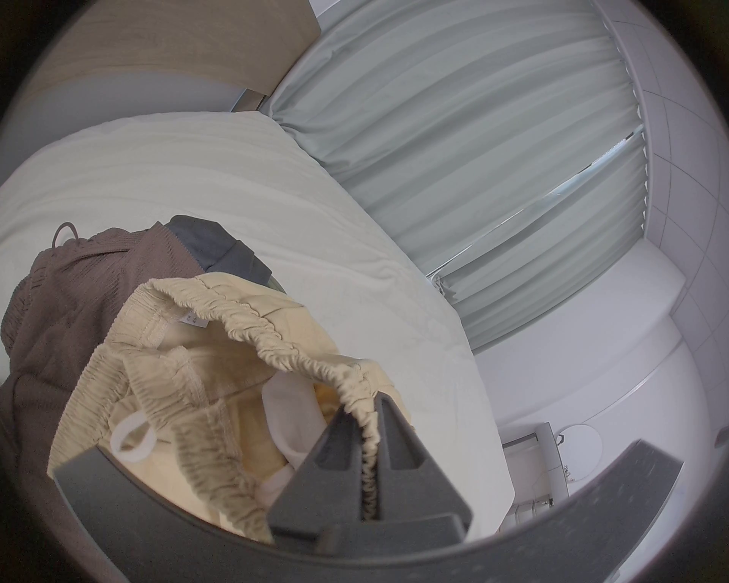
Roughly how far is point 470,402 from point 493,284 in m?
1.11

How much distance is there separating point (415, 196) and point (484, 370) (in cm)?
200.3

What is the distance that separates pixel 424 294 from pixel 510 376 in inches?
66.69

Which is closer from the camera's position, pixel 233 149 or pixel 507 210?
pixel 233 149

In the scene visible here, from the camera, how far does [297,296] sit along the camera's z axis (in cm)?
32.2

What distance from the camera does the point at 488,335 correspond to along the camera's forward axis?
1.83 metres

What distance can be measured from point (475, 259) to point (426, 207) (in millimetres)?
553

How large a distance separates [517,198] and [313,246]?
128.8 cm

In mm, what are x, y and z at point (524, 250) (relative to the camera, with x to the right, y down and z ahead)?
(1165, -300, 1169)

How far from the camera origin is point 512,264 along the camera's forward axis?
1.27 meters

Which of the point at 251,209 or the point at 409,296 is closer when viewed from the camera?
the point at 251,209

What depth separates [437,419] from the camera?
448mm

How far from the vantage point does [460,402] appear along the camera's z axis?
2.068 feet

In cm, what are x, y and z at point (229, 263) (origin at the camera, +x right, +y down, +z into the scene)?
(-15.2, -3.1, 19.4)

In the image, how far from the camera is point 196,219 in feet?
0.59

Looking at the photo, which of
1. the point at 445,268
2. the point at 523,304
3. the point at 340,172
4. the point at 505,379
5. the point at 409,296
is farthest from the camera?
the point at 505,379

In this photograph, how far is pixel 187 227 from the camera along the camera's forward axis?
165mm

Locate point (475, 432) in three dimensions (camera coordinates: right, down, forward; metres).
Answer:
(0.426, 0.538, 0.589)

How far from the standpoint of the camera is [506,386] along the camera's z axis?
5.612ft

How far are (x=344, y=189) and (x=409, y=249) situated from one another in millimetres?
559

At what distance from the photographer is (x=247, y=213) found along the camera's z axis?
1.039ft

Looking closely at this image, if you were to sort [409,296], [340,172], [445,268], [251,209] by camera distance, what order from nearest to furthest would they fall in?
1. [251,209]
2. [409,296]
3. [340,172]
4. [445,268]

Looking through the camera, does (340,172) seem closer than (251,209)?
No
